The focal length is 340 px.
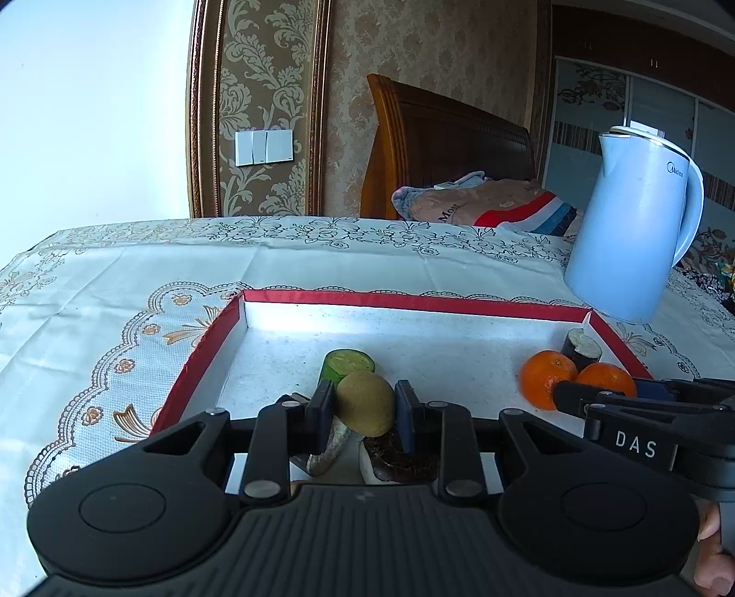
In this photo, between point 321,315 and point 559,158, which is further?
point 559,158

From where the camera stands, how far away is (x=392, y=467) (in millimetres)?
147

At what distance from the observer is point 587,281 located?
36.7 centimetres

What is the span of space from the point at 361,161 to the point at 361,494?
1.23 meters

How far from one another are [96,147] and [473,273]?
0.82 m

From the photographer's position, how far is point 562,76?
253.1 centimetres

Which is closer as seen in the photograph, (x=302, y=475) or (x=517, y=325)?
(x=302, y=475)

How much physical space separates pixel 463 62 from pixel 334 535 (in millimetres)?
1900

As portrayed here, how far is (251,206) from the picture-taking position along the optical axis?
86.0 centimetres

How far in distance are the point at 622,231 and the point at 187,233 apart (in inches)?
23.46

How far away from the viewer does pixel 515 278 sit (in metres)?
0.40

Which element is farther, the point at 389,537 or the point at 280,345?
the point at 280,345

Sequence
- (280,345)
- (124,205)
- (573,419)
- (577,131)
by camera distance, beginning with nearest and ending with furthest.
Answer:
(573,419) → (280,345) → (124,205) → (577,131)

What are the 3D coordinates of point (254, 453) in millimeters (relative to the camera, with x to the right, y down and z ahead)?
(-25, 34, 72)

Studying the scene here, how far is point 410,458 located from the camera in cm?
15.2

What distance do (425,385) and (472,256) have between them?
0.901 ft

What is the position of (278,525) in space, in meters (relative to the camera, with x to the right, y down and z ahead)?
(-0.015, 0.038, 0.049)

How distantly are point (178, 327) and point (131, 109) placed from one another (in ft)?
2.14

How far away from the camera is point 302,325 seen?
0.879ft

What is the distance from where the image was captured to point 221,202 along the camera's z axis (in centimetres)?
78.7

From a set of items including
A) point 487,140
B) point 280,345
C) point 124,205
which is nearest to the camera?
point 280,345

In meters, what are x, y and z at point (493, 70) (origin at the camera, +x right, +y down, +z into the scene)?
(0.778, -1.410, 1.605)

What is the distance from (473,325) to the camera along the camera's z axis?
10.87 inches
